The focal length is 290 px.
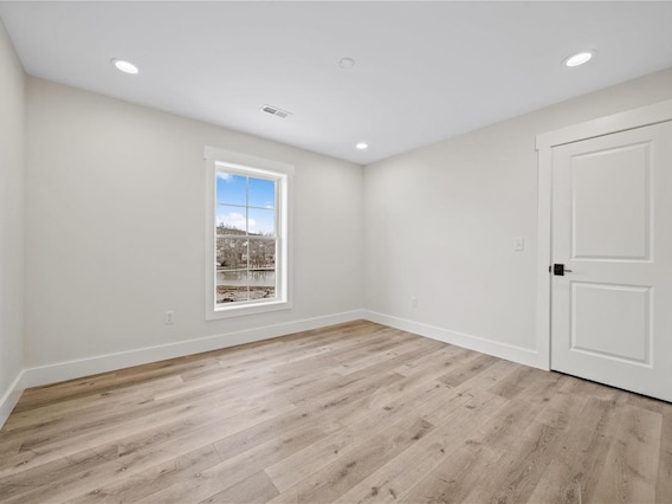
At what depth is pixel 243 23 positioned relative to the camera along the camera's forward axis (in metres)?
1.85

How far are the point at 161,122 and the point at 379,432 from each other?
339 cm

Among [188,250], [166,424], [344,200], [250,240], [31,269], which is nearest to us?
[166,424]

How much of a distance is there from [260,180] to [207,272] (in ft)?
4.56

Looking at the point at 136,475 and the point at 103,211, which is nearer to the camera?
the point at 136,475

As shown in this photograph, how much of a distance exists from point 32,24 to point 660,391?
16.5 feet

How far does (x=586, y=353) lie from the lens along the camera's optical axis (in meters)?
2.52

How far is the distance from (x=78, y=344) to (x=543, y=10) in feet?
13.8

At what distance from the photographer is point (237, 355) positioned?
10.3ft

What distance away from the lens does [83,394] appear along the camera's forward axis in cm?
230

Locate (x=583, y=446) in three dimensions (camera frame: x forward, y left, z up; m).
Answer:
(1.67, -1.44, -1.13)

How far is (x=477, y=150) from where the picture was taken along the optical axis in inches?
130

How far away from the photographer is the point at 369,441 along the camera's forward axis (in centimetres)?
172

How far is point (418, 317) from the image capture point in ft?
12.9

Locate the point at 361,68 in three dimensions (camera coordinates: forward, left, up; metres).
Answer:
(2.26, -0.20, 1.42)

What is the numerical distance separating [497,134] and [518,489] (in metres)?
3.10

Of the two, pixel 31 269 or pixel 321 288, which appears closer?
pixel 31 269

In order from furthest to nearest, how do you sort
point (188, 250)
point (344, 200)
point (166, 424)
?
1. point (344, 200)
2. point (188, 250)
3. point (166, 424)

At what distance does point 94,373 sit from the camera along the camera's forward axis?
2641mm

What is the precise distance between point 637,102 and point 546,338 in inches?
83.3

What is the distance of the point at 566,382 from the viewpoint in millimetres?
2484

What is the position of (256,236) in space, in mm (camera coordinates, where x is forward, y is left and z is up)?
(3825, 1034, 207)

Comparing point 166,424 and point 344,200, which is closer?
point 166,424
